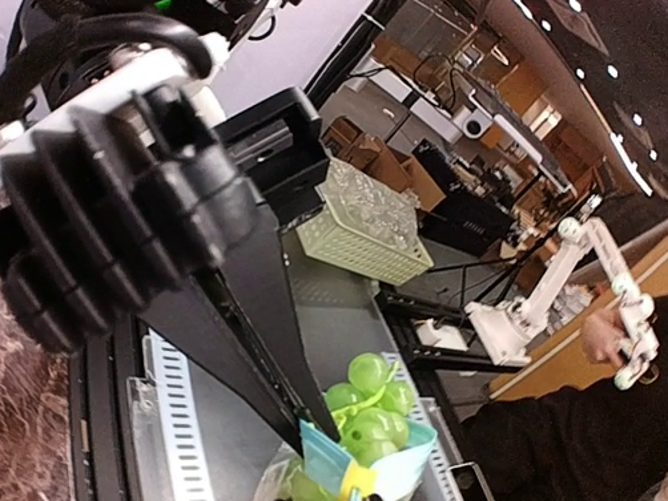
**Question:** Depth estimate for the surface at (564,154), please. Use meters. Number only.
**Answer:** 4.677

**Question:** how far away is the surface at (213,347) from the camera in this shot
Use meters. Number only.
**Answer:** 0.122

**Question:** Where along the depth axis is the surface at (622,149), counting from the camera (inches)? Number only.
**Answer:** 185.5

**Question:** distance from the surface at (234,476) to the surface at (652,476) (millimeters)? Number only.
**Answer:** 853

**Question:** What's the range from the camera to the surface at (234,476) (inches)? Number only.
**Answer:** 15.4

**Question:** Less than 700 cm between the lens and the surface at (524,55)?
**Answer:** Yes.

